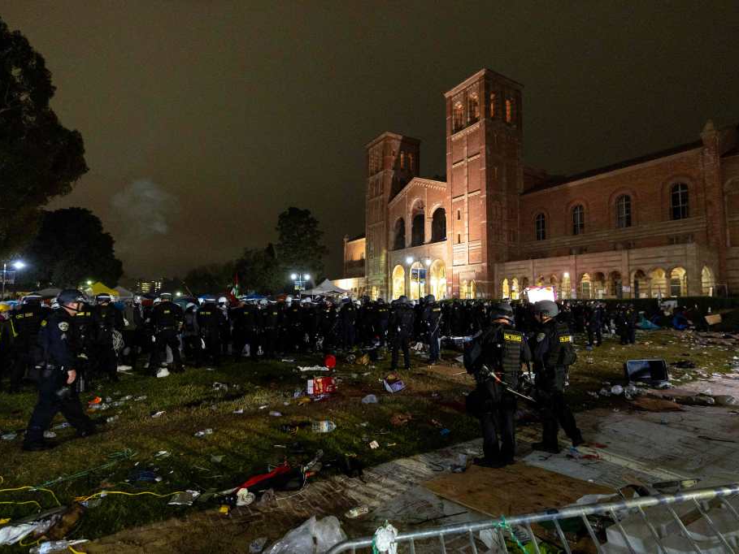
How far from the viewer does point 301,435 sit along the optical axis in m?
6.29

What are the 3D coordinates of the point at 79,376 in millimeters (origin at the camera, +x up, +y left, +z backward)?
(-2080, 6053, -8661)

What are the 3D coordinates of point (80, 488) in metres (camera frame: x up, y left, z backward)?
(-2.41, 3.29, -4.72)

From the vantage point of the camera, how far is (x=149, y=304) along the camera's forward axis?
14177 millimetres

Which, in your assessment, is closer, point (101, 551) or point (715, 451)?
point (101, 551)

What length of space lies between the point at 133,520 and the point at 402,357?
10344mm

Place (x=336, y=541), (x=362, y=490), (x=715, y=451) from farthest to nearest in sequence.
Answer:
(x=715, y=451)
(x=362, y=490)
(x=336, y=541)

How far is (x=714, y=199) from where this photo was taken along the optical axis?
97.9ft

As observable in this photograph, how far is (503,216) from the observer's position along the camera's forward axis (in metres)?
43.0

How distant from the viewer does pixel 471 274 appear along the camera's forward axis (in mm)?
41527

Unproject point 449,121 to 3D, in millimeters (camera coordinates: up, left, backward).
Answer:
(18813, -9706, -47734)

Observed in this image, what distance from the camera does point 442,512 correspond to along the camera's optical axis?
12.6ft

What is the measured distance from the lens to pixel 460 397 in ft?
28.0

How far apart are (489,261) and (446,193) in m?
11.3

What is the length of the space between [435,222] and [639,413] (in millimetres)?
46949

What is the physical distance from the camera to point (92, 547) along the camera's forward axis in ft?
11.5

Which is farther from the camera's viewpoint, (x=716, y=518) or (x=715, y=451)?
(x=715, y=451)

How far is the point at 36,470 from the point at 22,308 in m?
6.57

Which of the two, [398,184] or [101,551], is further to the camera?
[398,184]

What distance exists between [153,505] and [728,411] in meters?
9.40

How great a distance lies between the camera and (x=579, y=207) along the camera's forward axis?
1574 inches

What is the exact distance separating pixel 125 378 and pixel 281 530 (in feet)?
30.0

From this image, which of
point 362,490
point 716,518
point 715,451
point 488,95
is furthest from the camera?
point 488,95
